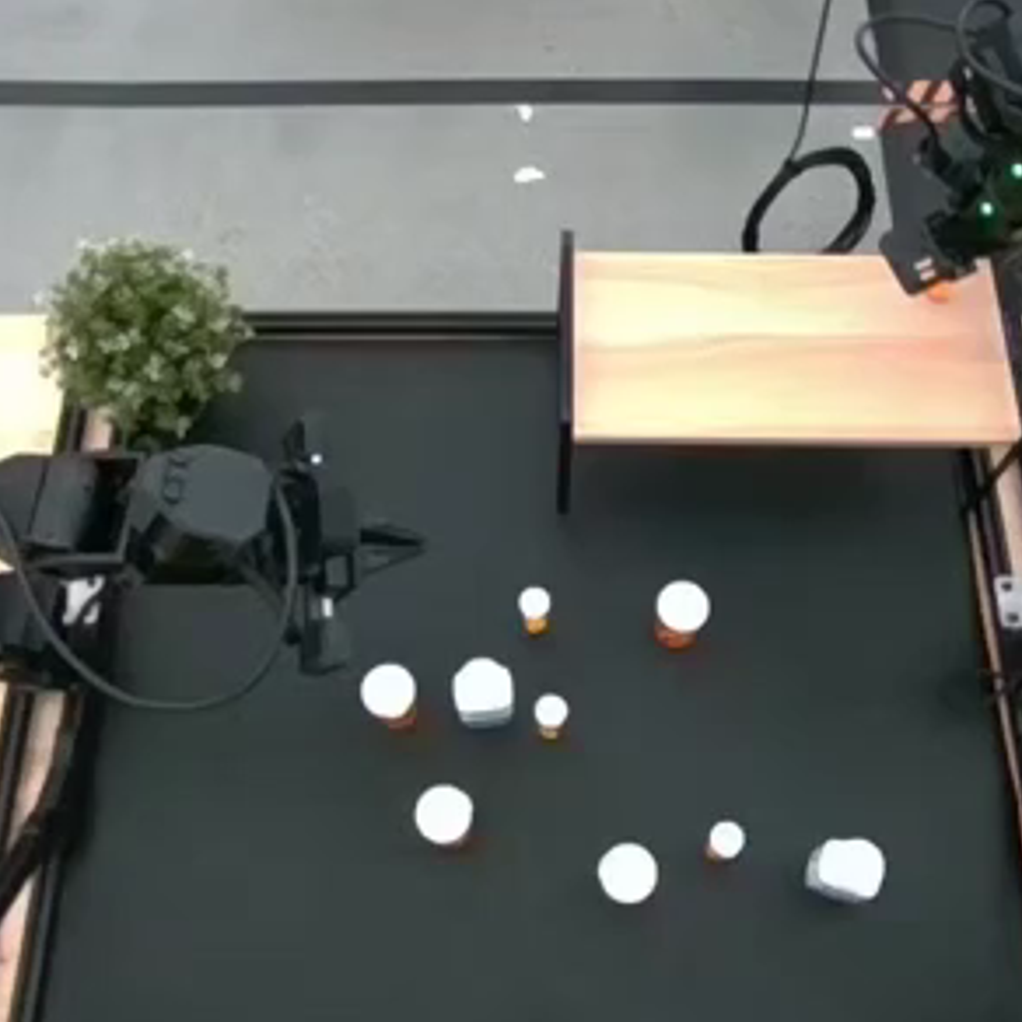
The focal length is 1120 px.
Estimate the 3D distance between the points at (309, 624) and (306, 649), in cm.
1.8
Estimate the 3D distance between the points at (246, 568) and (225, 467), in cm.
9.6
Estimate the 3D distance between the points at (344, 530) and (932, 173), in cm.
55.0
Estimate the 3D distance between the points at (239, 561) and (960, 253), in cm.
61.8
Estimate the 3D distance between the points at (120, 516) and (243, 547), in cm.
8.4
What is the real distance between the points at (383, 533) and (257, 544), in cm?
10.2
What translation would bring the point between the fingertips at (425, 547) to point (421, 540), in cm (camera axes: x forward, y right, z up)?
-0.7, -0.2, 0.6
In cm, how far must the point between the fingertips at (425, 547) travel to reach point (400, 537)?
2.6
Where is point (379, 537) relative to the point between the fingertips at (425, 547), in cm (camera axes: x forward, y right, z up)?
-1.9, -3.2, 0.9
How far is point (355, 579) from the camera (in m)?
0.78
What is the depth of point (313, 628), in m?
0.75
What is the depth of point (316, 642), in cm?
74.7
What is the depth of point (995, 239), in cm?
89.1
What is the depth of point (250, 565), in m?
0.73
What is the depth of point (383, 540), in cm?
82.6
